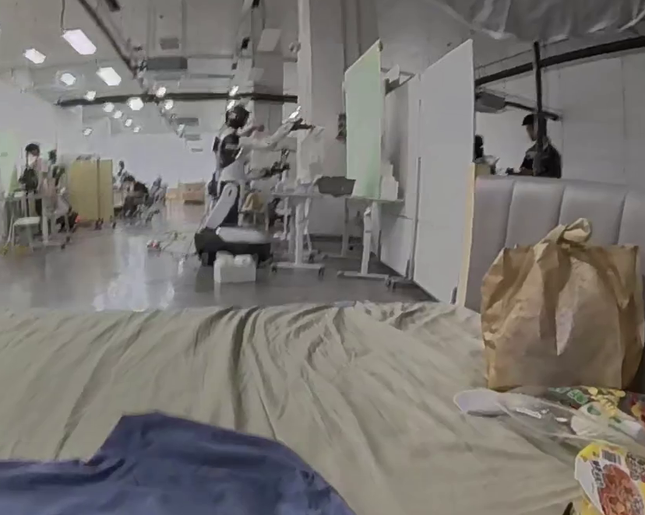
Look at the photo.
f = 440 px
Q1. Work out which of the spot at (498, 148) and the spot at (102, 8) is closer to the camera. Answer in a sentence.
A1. The spot at (102, 8) is the nearer one.

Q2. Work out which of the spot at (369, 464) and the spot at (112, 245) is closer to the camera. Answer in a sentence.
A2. The spot at (369, 464) is the nearer one.

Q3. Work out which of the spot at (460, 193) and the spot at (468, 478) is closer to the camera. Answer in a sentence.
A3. The spot at (468, 478) is the nearer one.

